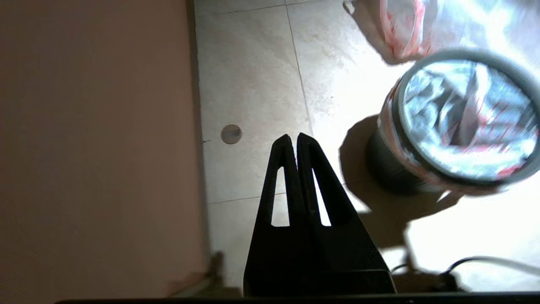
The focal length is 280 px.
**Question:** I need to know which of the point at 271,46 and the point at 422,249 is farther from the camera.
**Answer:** point at 271,46

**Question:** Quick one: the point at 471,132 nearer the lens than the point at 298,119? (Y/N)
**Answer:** Y.

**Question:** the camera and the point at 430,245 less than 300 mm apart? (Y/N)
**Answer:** N.

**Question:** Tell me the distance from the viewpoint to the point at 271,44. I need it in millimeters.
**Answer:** 877

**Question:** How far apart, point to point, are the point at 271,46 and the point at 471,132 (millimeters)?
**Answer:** 604

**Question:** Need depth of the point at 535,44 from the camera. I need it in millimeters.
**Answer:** 826

